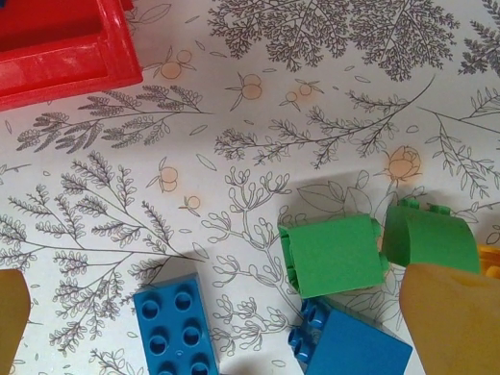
Suppose a tracker confused the two and placed the green lego at pixel column 333, row 257 at the blue block at pixel column 174, row 329's location. In the image, is its error toward the left or right? Answer: Left.
After turning the image 90 degrees counterclockwise, is the blue block at pixel column 174, row 329 above or below the green lego at pixel column 333, row 257? Answer: Below.
